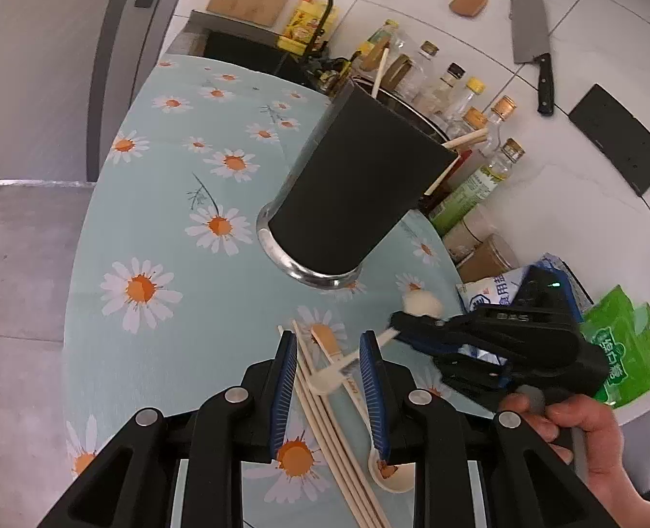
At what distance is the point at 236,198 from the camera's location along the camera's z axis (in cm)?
29.5

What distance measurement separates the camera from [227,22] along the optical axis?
0.741 meters

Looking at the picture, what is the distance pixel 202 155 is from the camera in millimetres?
309

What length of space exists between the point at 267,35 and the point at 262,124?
0.742 meters

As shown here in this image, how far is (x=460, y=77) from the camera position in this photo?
17.37 inches

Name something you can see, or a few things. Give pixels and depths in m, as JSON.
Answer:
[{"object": "black holder", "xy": [358, 195], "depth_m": 0.213}, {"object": "daisy-print bench", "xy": [160, 214], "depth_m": 0.234}, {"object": "chopsticks", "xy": [329, 427], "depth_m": 0.195}, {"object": "small wooden spoon", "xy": [324, 337], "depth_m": 0.243}, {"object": "pale spoon", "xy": [418, 304], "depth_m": 0.243}, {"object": "white spoon", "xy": [389, 473], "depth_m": 0.190}]

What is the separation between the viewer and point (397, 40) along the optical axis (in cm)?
52.1

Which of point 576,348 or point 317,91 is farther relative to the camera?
point 317,91

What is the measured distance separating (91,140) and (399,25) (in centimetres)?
128.4

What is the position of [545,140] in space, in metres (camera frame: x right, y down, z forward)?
(0.354, -0.200, 0.354)

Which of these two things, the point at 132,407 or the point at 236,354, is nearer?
the point at 132,407

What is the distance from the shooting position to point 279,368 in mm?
94

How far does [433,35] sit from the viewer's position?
53.0 centimetres

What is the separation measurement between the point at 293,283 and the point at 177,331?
0.113 metres

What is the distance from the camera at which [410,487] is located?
18.3 centimetres

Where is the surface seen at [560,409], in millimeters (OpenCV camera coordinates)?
(161, 100, 138)

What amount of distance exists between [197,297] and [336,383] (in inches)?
4.83

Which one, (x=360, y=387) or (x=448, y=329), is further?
(x=360, y=387)
